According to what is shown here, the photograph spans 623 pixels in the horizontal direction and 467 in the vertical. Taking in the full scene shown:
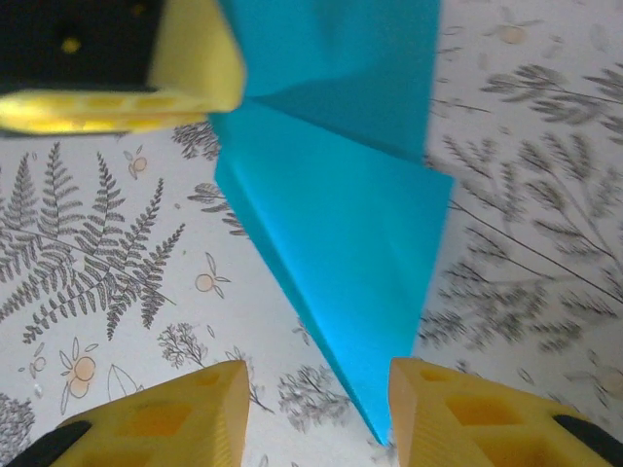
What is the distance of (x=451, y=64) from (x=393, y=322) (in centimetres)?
12.0

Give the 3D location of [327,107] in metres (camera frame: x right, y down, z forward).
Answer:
(0.006, -0.058, 0.176)

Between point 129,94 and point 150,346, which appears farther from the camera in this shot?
point 150,346

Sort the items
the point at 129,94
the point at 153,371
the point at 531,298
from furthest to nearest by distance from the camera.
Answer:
1. the point at 153,371
2. the point at 531,298
3. the point at 129,94

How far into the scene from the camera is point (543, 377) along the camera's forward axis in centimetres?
13.5

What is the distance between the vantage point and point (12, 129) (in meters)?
0.097

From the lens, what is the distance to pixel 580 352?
0.443 feet

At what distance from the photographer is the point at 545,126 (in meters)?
0.158

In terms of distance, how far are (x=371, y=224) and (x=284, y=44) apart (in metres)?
0.104

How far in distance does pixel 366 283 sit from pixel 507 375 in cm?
6.1

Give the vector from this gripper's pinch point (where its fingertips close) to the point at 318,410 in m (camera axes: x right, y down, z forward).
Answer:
(0.001, 0.033, 0.054)

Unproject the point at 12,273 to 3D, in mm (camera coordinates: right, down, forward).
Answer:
(-154, 21, 191)

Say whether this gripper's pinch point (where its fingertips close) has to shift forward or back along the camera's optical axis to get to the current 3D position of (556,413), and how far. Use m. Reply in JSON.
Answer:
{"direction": "back", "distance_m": 0.030}

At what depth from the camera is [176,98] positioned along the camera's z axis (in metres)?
0.094

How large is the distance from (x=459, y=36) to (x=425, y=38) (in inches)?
0.61

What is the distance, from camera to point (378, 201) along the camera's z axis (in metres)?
0.147

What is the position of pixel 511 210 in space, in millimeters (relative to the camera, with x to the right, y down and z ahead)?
(80, -9, 152)

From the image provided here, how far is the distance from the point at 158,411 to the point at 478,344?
0.380 ft

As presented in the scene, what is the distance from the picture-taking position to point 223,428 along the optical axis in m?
0.071

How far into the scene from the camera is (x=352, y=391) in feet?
0.457

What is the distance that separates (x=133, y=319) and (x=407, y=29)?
0.614ft

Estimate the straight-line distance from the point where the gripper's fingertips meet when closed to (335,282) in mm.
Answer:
53

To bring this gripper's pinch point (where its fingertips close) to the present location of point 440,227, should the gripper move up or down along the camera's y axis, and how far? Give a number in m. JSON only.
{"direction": "up", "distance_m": 0.038}

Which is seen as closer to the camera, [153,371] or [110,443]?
[110,443]

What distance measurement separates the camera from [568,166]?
0.152 m

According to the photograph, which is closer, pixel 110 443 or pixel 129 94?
pixel 110 443

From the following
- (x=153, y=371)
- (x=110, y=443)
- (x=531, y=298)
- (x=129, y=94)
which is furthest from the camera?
(x=153, y=371)
